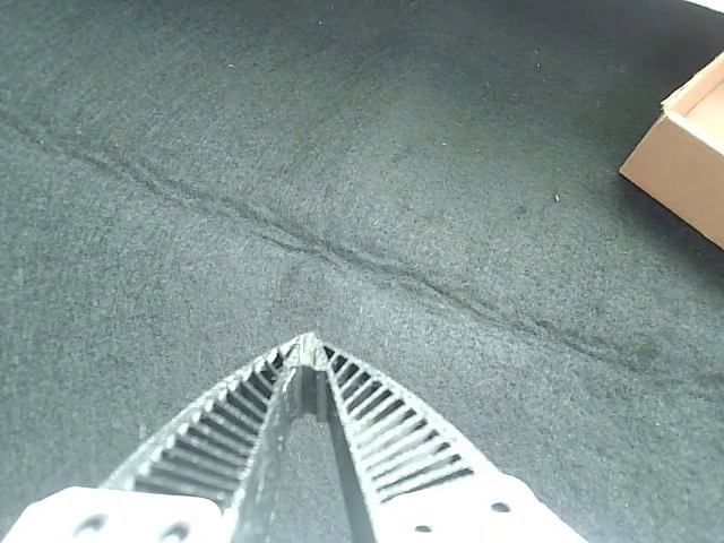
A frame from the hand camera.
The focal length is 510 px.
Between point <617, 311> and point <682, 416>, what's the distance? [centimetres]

4.8 centimetres

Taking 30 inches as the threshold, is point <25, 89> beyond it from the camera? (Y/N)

N

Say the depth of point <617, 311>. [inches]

8.9 inches

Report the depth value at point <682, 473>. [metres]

0.184 metres

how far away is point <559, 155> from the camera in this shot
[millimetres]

289 millimetres

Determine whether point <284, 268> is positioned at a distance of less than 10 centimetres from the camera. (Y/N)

N

